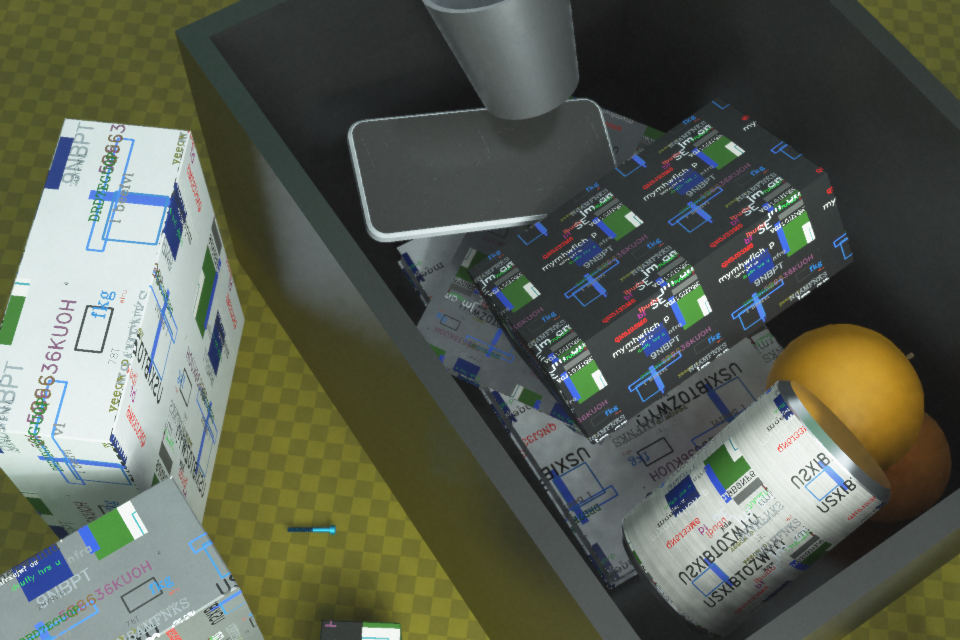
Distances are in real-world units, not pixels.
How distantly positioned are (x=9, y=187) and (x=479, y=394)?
0.342m

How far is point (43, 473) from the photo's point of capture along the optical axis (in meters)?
0.600

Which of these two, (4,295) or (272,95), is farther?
(4,295)

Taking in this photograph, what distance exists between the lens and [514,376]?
0.753 metres

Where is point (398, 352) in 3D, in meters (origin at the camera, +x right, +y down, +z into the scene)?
(-0.035, 0.014, 0.561)

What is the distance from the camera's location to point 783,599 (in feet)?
2.403

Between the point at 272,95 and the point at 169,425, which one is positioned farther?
the point at 272,95

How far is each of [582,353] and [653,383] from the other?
5.2cm

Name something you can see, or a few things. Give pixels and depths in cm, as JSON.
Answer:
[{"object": "box", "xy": [664, 265], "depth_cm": 61.9}, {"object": "phone", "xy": [474, 168], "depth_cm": 69.1}]

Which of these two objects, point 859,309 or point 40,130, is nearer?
point 859,309

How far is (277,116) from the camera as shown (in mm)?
717

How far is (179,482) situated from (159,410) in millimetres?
69

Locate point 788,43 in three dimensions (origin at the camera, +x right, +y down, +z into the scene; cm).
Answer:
(16.8, -15.0, 70.4)

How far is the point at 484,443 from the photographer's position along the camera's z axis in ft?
1.765

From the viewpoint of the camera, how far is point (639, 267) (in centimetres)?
62.5

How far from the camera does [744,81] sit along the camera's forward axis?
0.759 m

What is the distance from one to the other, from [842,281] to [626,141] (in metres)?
0.154

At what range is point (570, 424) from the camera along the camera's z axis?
29.13 inches
